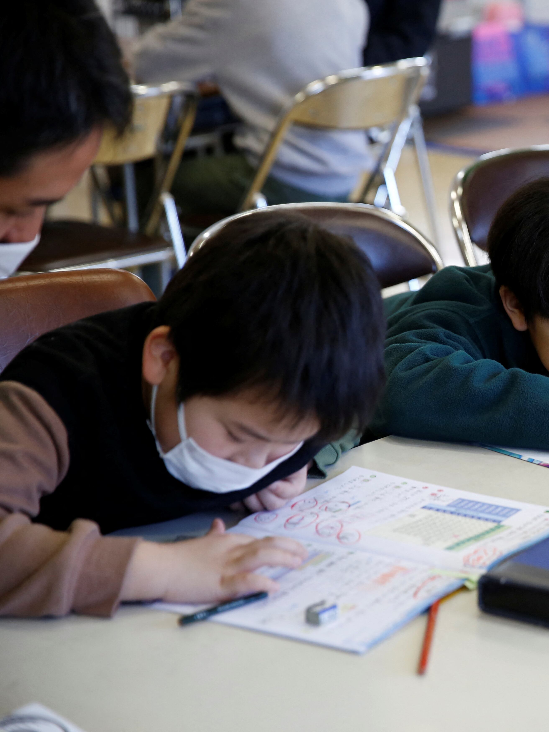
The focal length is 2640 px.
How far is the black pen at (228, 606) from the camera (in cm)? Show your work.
Edges: (178, 622), (267, 593)
Real size across the view ≈ 8.7 cm
Size in pixels = √((267 − 178)² + (622 − 593)²) = 94 px
Distance = focal length × real size ÷ size in pixels = 2640 × 8.7 ÷ 94 = 244.3 cm
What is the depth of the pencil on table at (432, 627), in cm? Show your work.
Edges: (463, 584), (420, 675)
Real size across the view ≈ 9.3 cm
Size in pixels = √((463 − 420)² + (675 − 584)²) = 101 px
Distance = focal length × real size ÷ size in pixels = 2640 × 9.3 ÷ 101 = 243.1 cm
